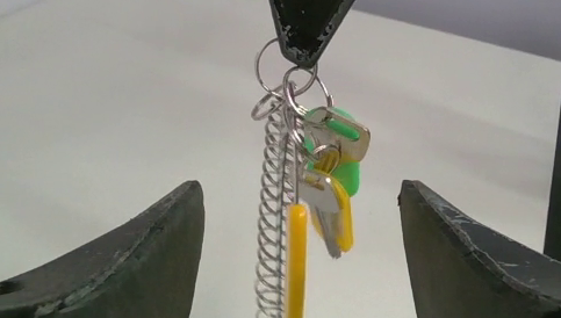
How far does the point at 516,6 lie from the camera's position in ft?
2.211

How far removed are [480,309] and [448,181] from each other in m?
0.388

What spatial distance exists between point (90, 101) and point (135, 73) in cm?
6.6

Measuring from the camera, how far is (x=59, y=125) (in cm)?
50.2

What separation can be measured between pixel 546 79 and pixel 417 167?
0.854 ft

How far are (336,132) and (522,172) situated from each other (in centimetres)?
36.0

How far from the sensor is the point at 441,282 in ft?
0.343

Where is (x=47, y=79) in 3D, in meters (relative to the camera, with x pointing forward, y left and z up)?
(0.565, 0.258, 0.089)

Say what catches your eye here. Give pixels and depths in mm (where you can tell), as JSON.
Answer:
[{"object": "yellow key", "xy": [340, 208], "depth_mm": 171}, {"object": "green key", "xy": [349, 178], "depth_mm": 174}, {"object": "keyring", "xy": [272, 225]}, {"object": "table", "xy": [43, 121], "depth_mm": 508}]

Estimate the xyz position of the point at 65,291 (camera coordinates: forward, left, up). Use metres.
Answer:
(0.073, 0.030, -0.019)

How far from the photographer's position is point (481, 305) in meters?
0.081

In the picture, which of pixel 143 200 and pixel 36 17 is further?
pixel 36 17

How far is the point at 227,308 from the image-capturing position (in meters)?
0.350

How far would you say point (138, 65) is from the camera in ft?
1.947

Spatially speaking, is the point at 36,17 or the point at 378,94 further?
the point at 36,17

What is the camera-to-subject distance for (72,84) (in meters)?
0.561

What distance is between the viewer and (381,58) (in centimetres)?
62.1

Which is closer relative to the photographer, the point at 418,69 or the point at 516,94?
the point at 516,94
